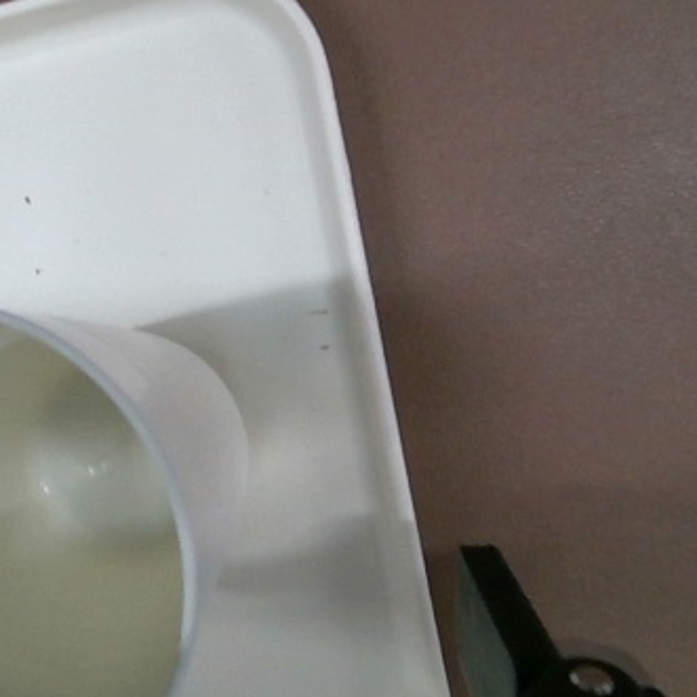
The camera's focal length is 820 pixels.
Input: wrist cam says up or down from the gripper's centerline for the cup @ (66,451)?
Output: Up.
